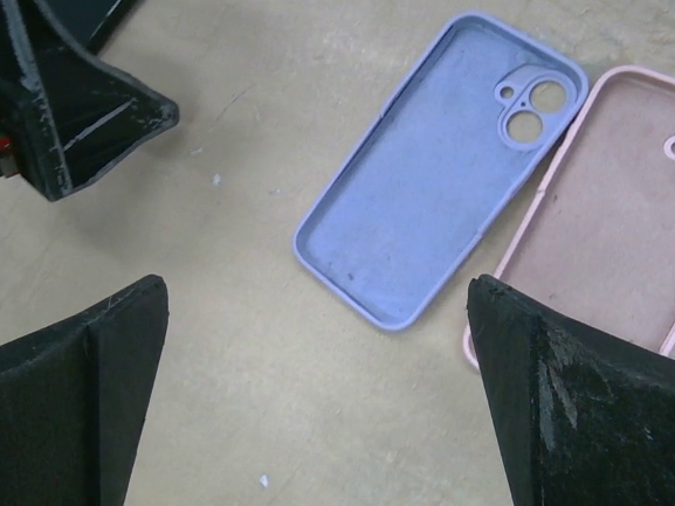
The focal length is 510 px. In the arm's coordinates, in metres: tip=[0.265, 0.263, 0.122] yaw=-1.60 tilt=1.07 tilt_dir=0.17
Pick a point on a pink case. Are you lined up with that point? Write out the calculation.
Pink case: at (636, 227)
Spot straight below the gripper: (392, 293)
Gap right in the picture ≈ 0.109 m
Gap up in the picture ≈ 0.028 m
Picture right, in the arm's axes = (cos(yaw), sin(yaw)) = (cos(-1.60), sin(-1.60)) = (-0.029, -1.000)
Picture up, in the arm's axes = (-sin(yaw), cos(yaw)) = (1.000, -0.029)
Move = gap right × picture right + gap up × picture up = 0.109 × (-0.029, -1.000) + 0.028 × (1.000, -0.029) = (0.025, -0.110) m
Goal = tip + move = (0.265, 0.263) + (0.025, -0.110) = (0.290, 0.153) m
Length of the move = √(0.025² + (-0.110)²) = 0.113 m
Lined up (within 0.02 m)? 0.113 ≥ 0.02, so no
